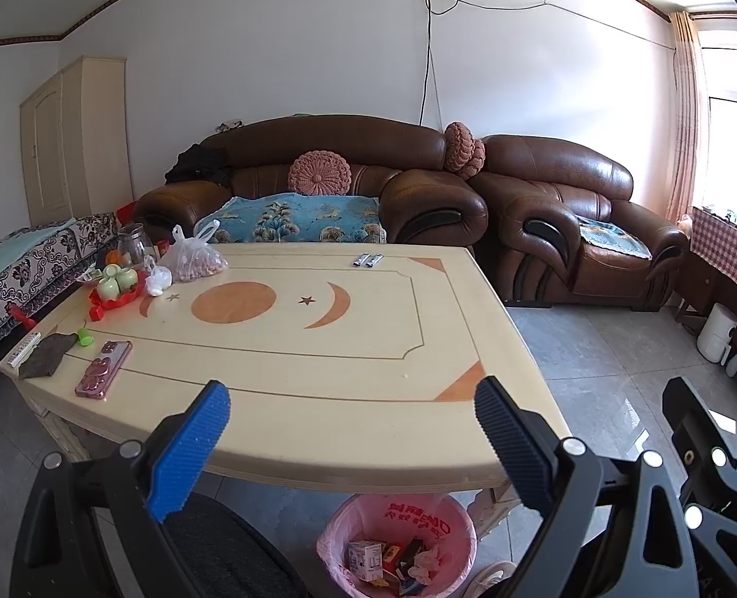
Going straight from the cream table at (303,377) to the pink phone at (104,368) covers 40.0 centimetres.
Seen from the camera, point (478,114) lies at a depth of 187.9 centimetres.
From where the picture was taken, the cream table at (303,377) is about 50.5 centimetres away.
